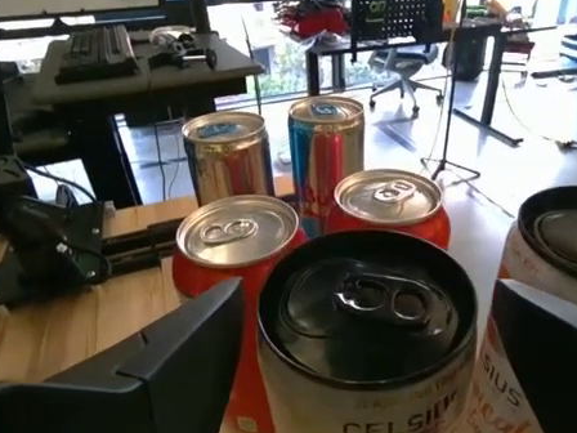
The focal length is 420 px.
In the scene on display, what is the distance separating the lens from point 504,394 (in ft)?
0.447

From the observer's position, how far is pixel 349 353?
0.325ft

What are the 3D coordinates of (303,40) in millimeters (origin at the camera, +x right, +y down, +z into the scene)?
(87, -952, 2275)

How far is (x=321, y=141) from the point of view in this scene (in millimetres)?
272

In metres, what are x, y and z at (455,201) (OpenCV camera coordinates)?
(0.923, -0.082, 2.210)

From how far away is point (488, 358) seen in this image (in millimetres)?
140

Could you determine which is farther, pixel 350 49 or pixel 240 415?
pixel 350 49

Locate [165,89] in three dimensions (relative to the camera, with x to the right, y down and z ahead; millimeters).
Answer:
(-251, -264, 907)

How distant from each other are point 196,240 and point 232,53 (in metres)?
0.947

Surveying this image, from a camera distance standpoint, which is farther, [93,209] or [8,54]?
[8,54]

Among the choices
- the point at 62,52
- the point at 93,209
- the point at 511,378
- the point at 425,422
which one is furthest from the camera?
the point at 62,52

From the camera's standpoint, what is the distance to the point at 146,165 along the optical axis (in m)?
2.819

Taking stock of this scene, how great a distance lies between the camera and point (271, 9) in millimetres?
3153

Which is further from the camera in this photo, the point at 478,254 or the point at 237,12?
the point at 237,12

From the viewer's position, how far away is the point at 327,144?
0.273 meters

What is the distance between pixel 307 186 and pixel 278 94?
337.5cm

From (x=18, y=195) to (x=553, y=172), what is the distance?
2.670 meters

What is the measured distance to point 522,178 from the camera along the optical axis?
233.3cm

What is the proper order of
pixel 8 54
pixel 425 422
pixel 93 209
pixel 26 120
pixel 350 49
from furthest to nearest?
pixel 8 54 > pixel 350 49 > pixel 26 120 > pixel 93 209 > pixel 425 422

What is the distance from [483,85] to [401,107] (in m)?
0.717

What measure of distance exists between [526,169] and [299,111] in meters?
2.593

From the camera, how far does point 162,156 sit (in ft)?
9.588

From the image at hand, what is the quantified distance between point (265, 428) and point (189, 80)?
816 millimetres
